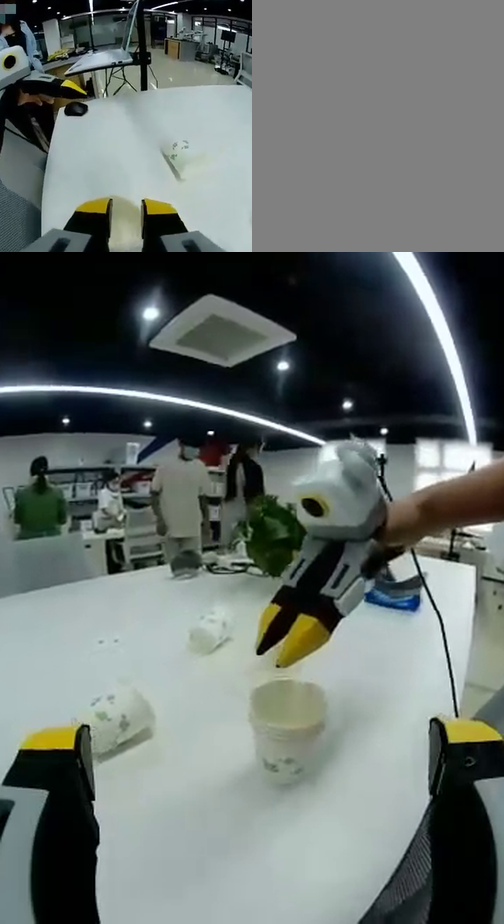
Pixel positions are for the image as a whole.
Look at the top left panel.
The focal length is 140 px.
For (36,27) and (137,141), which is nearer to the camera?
(137,141)

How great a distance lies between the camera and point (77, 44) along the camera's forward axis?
5.273m

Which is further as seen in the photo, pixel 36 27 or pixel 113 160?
pixel 36 27

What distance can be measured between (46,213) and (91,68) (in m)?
0.498

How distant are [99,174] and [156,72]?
3344mm

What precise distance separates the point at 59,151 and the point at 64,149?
0.76 inches

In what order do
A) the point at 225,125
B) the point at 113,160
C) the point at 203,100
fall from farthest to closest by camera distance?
1. the point at 203,100
2. the point at 225,125
3. the point at 113,160

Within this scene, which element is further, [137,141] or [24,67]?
[137,141]

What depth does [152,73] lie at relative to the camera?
3.172m

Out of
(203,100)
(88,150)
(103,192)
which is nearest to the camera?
(103,192)

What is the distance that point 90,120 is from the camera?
0.464m

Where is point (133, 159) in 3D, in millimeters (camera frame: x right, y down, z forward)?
(18, 79, 330)

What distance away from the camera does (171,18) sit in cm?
467.0

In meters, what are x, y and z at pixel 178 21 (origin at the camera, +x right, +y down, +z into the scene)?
(2.370, -4.794, 4.761)

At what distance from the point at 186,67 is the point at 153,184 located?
4309mm

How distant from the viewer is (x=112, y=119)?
46.1cm

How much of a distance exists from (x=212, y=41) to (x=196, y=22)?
4.150ft

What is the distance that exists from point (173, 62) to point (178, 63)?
0.180 meters

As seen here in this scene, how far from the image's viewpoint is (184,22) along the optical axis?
15.424 ft

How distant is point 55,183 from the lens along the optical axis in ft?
0.922

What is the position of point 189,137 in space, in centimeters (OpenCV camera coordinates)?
(18.2, 3.2, 37.2)

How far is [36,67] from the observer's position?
0.853 meters

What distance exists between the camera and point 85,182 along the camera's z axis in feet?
0.933
